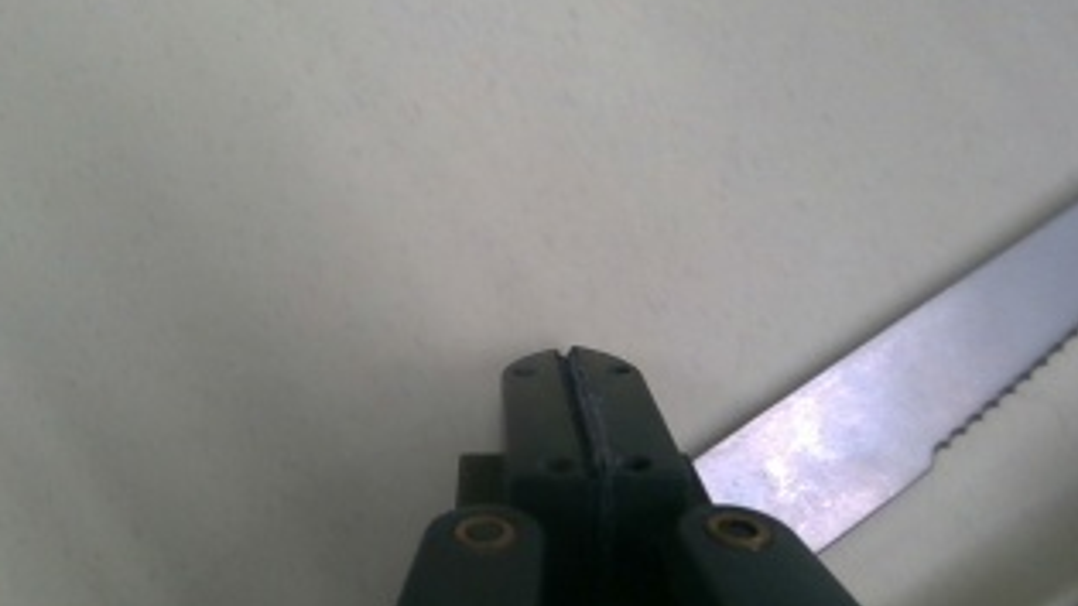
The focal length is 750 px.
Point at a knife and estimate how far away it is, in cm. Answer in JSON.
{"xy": [840, 446], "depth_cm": 11.1}
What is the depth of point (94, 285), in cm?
12.1
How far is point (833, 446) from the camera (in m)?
0.111
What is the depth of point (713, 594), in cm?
6.3
